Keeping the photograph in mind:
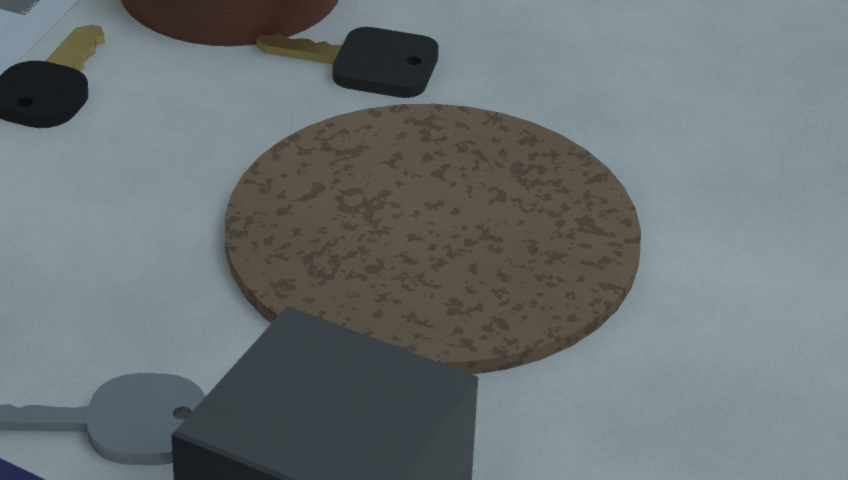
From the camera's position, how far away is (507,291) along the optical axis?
0.51 metres

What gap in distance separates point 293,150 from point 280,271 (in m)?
0.05

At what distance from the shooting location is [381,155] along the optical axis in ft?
1.79

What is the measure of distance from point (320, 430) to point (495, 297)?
0.10m

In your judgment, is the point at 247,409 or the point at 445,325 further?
the point at 445,325

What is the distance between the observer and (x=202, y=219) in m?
0.53

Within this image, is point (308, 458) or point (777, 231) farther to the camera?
point (777, 231)

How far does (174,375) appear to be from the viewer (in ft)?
1.58

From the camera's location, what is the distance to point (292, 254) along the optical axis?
0.51 metres

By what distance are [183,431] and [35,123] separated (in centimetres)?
16.6

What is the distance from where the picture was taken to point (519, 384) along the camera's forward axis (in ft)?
1.60

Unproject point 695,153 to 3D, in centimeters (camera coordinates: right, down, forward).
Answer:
(6.8, -2.2, 55.7)

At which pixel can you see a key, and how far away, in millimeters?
[50,83], 565 millimeters

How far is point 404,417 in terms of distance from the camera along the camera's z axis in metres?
0.42

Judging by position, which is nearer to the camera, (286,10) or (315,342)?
(315,342)

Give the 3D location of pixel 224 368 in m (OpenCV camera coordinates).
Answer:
(-0.044, 0.028, 0.489)

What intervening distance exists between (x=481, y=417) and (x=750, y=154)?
0.393ft

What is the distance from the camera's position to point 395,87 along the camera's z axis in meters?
0.57
